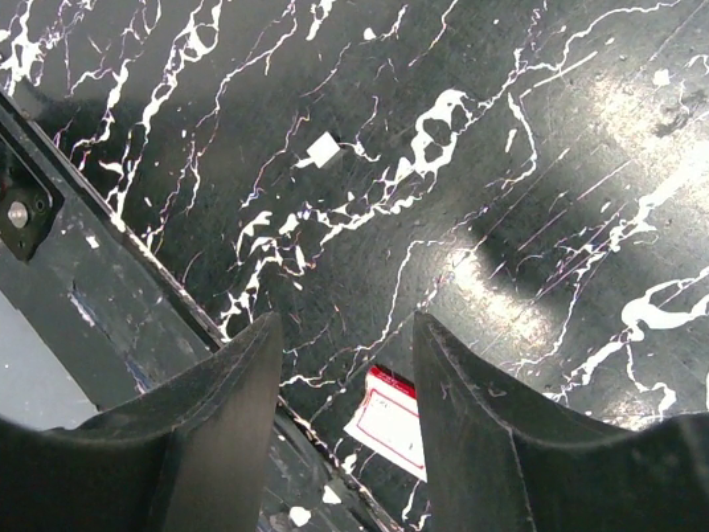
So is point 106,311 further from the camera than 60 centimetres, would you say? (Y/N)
N

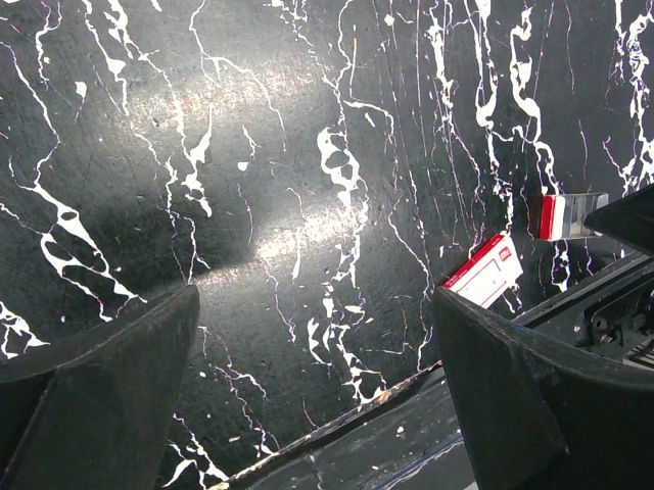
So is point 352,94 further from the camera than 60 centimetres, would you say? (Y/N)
N

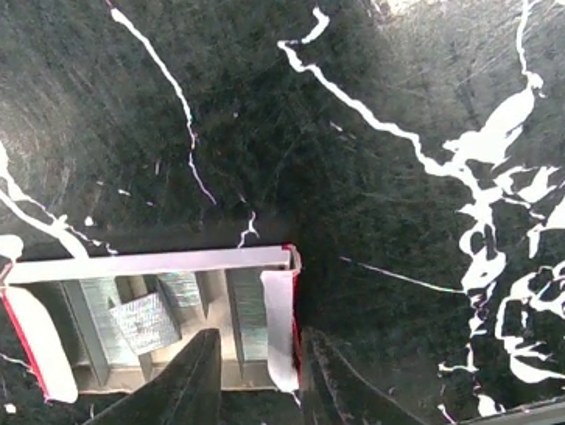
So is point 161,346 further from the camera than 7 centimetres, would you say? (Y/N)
Y

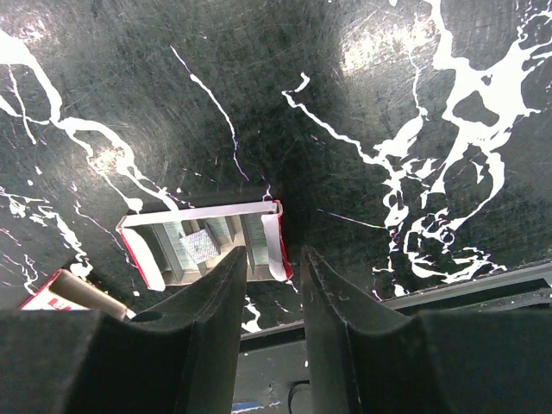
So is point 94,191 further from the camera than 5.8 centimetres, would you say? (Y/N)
Y

